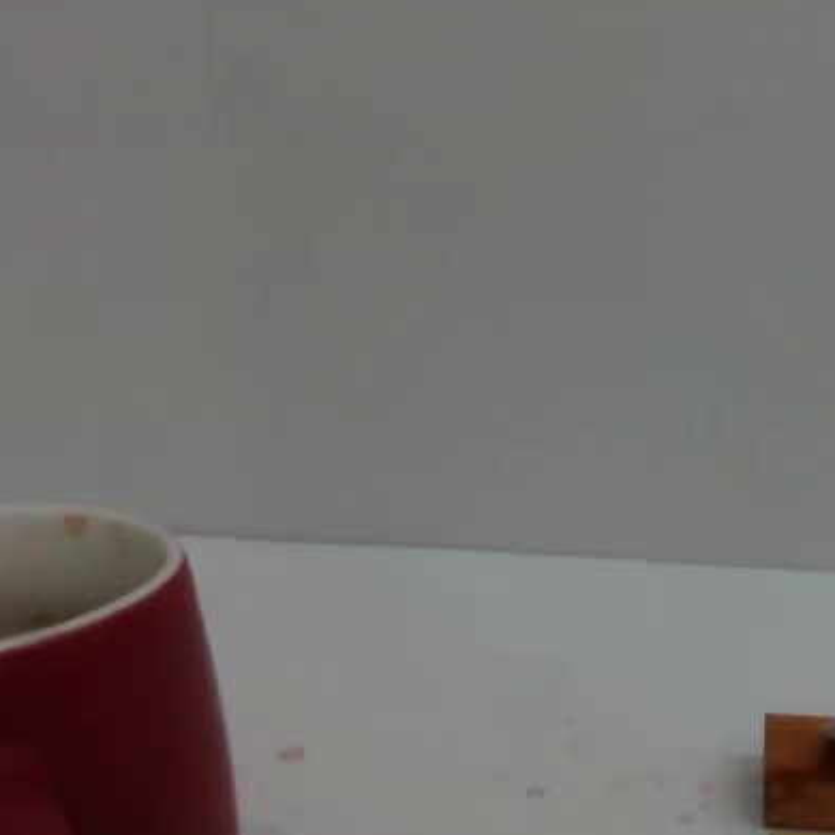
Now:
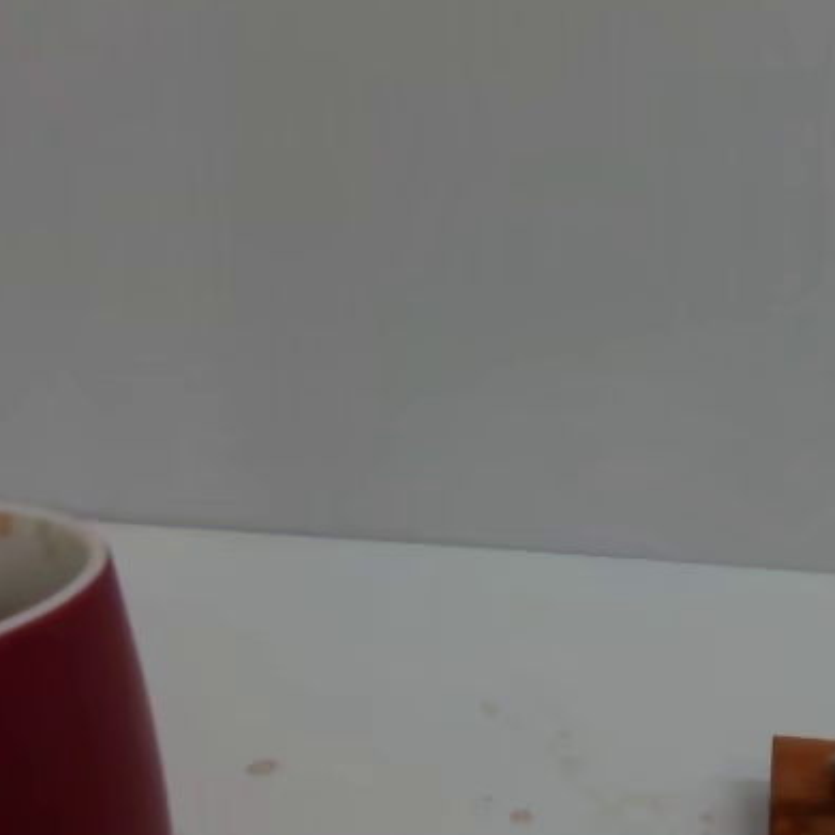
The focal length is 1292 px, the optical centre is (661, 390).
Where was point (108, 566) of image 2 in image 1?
[184, 562]
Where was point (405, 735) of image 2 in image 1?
[422, 721]
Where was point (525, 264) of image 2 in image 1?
[519, 281]
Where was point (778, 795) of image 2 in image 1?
[771, 765]
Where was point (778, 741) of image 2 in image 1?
[770, 718]
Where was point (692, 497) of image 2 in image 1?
[678, 498]
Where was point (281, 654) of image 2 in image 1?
[298, 650]
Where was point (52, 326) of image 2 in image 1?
[64, 344]
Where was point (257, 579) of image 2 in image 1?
[268, 582]
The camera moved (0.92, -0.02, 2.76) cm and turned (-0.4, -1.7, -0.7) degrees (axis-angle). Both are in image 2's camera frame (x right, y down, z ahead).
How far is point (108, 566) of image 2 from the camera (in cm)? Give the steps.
In image 1: (184, 562)
Lens distortion: small
With the camera's turn undone = (184, 562) rotated by (0.4, 1.7, 0.7) degrees = (226, 546)
Shift in x = 226 − 108 = 118 px
Pixels from centre = 226 − 661 = -435 px
Depth = (focal length × move right − pixels from centre × move ahead) / shift = (1292 × 0.92 − (-435) × 2.76) / 118 = (1188.64 − (-1200.6)) / 118 = 2389.24 / 118 = 20.2 cm
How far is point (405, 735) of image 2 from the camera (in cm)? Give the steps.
In image 1: (422, 721)
Lens distortion: small
With the camera's turn undone = (422, 721) rotated by (0.4, 1.7, 0.7) degrees = (458, 707)
Shift in x = 458 − 405 = 53 px
Pixels from centre = 458 − 661 = -203 px
Depth = (focal length × move right − pixels from centre × move ahead) / shift = (1292 × 0.92 − (-203) × 2.76) / 53 = (1188.64 − (-560.28)) / 53 = 1748.92 / 53 = 33.0 cm
